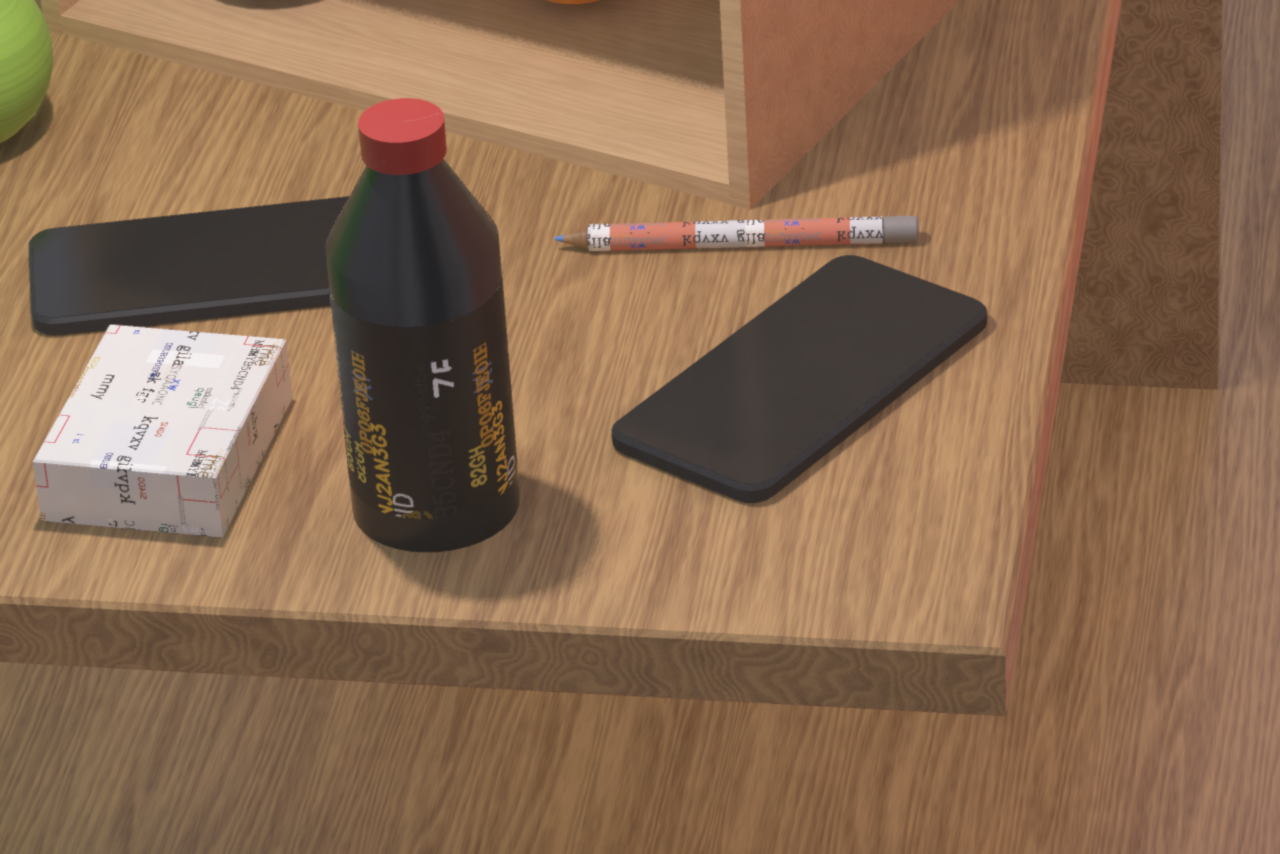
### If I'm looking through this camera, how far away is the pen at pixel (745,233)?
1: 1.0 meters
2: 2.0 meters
2

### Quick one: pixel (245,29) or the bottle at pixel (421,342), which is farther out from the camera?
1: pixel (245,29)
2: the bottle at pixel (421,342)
1

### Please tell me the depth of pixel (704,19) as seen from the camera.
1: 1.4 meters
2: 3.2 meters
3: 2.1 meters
3

